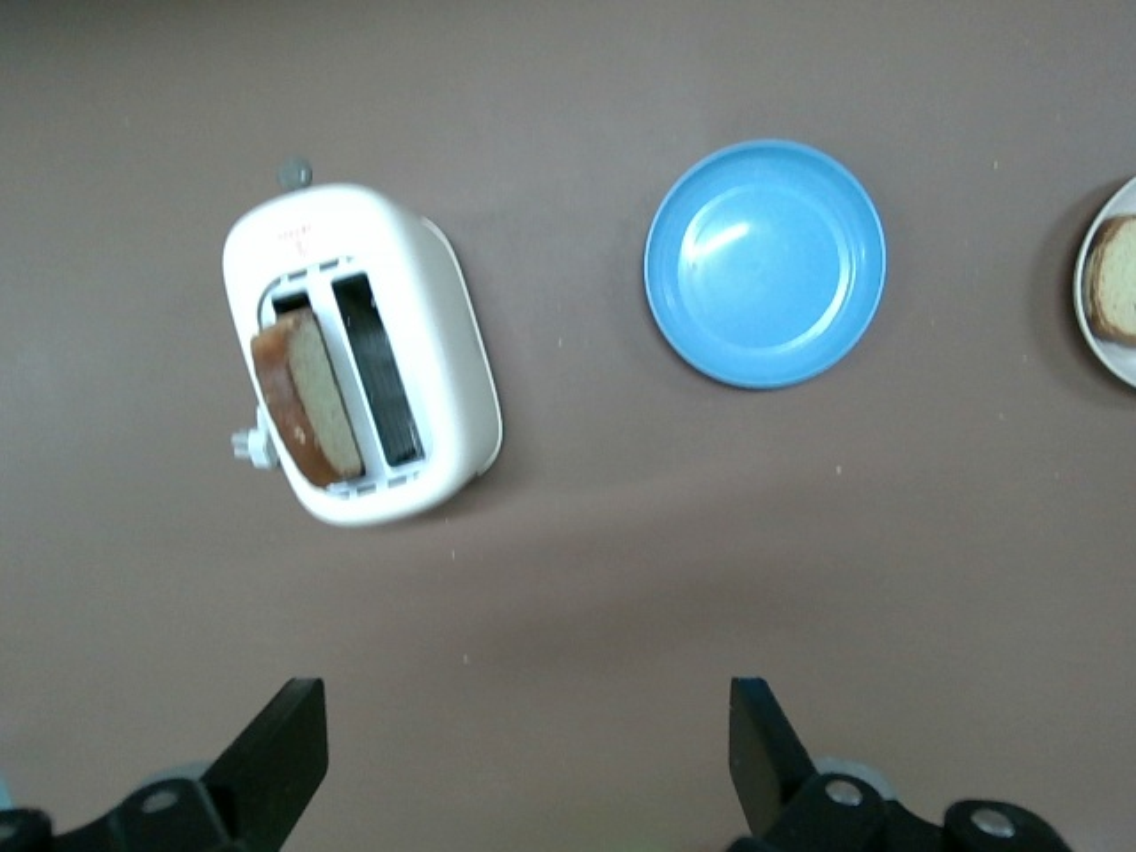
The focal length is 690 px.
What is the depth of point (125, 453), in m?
0.627
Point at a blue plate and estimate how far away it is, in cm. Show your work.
Pixel: (767, 256)
Edges: (765, 141), (765, 387)
Apparent span = 387 - 141 = 246 px
Real span ≈ 20.1 cm
Distance from the camera = focal length · real span / apparent span = 690 · 20.1 / 246 = 56.4 cm
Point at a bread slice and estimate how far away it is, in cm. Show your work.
Pixel: (290, 354)
Edges: (278, 322), (330, 483)
Apparent span = √((330 - 278)² + (483 - 322)²) = 169 px
Real span ≈ 9.8 cm
Distance from the camera = focal length · real span / apparent span = 690 · 9.8 / 169 = 40.0 cm
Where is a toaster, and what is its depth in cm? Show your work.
Pixel: (338, 252)
Edges: (352, 185), (372, 522)
Apparent span = √((372 - 352)² + (522 - 185)²) = 338 px
Real span ≈ 21.9 cm
Distance from the camera = focal length · real span / apparent span = 690 · 21.9 / 338 = 44.7 cm
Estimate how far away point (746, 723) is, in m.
0.133
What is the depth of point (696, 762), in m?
0.645
